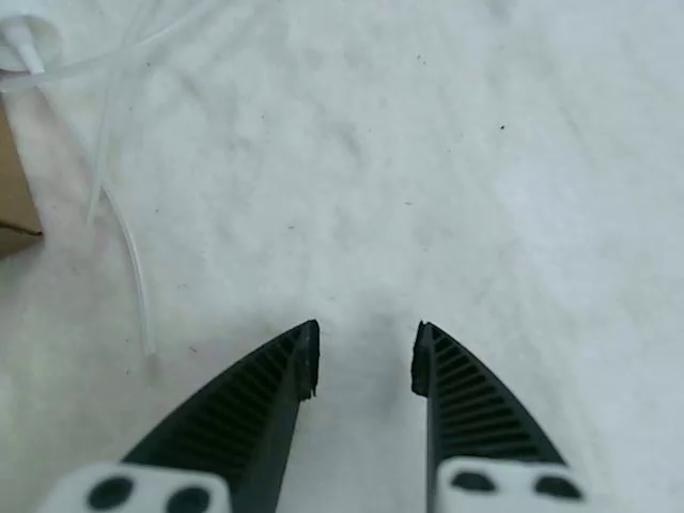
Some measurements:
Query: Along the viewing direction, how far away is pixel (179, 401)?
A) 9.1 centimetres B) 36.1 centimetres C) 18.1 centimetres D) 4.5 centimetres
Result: C
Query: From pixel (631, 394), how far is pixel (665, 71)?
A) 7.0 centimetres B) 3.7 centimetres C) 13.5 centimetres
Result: C
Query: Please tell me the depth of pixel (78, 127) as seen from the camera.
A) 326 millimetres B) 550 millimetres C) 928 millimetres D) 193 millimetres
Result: D
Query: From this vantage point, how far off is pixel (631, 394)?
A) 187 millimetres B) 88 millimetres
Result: A
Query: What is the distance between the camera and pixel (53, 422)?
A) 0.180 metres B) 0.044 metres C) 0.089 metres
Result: A
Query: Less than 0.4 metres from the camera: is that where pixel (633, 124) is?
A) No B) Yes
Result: B
